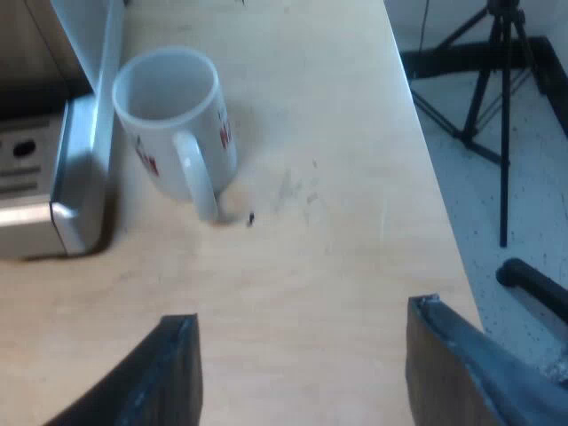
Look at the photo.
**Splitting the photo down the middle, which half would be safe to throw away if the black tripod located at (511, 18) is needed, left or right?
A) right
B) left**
B

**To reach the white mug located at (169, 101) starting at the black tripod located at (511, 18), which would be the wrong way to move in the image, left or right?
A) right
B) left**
A

